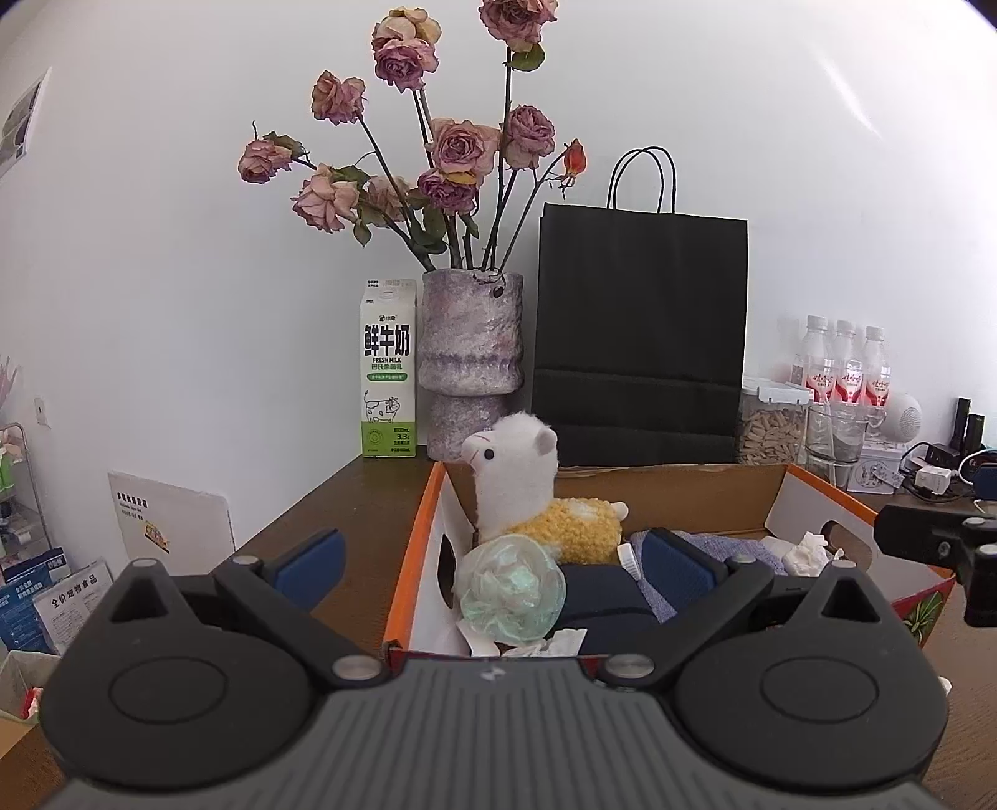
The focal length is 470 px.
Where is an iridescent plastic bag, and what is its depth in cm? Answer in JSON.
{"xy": [506, 586], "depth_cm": 22.7}
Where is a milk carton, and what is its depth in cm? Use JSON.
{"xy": [389, 302], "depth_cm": 56.8}
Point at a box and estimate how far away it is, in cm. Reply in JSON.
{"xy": [784, 501], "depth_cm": 37.2}
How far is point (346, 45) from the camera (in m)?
0.57
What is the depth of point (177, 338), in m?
0.73
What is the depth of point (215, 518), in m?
0.79
